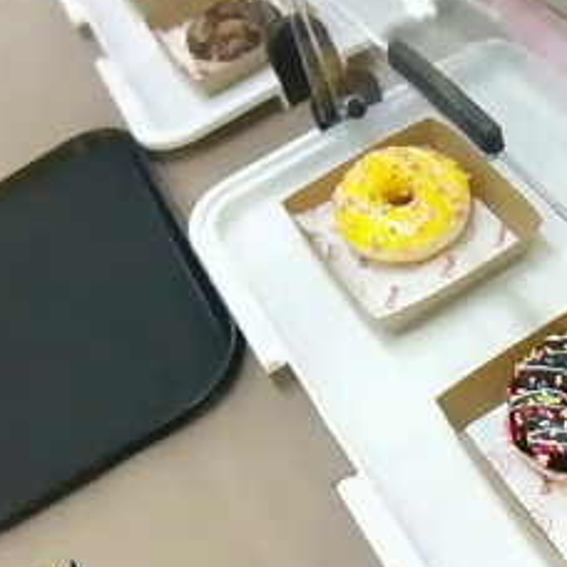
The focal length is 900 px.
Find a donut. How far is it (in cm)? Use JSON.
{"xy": [401, 205], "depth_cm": 63.2}
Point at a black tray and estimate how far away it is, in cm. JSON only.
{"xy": [65, 331], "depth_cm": 65.7}
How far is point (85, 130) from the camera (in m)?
0.811
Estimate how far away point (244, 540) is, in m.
0.521
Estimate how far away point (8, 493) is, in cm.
58.0
